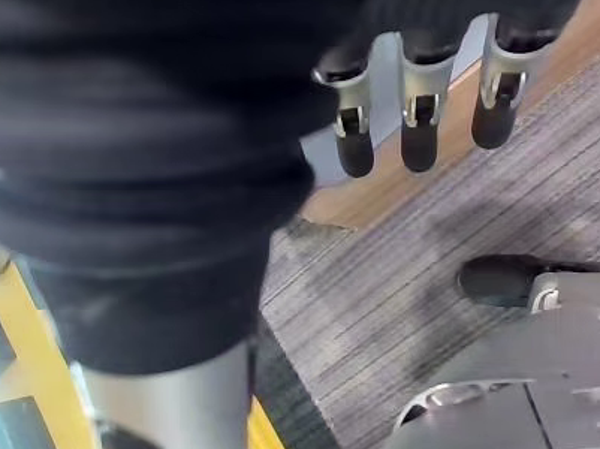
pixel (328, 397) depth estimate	776 millimeters
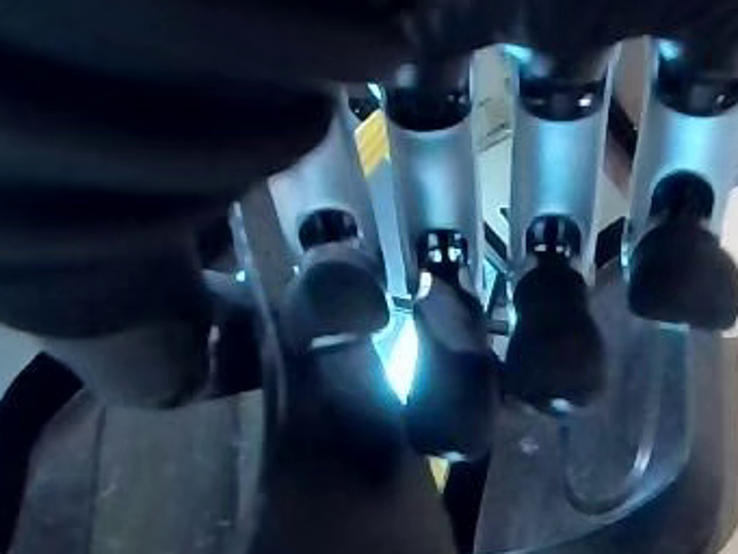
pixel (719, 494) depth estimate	270 millimeters
